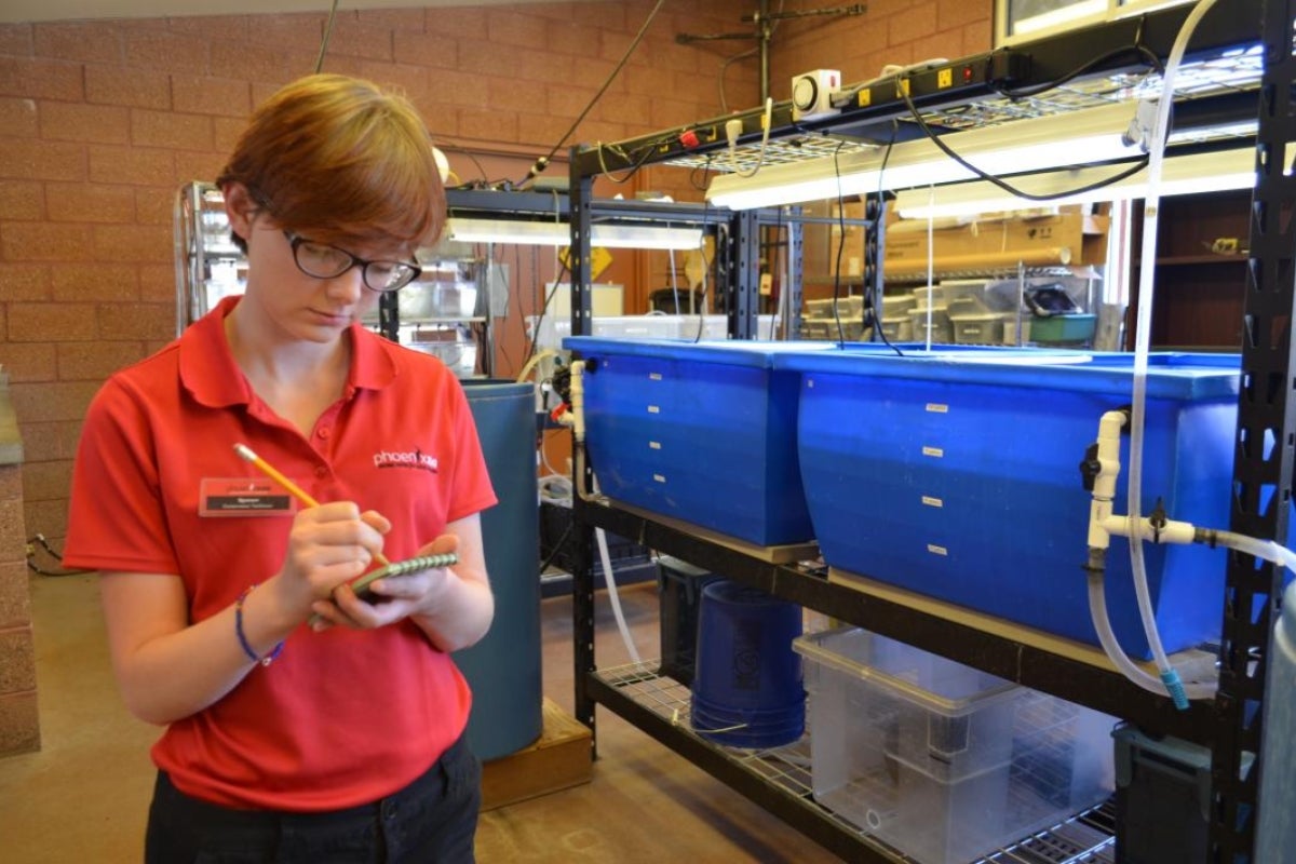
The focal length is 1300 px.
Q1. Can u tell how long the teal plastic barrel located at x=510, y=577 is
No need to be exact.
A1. Approximately 3ft.

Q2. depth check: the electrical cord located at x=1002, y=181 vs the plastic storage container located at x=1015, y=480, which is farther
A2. It would be the electrical cord.

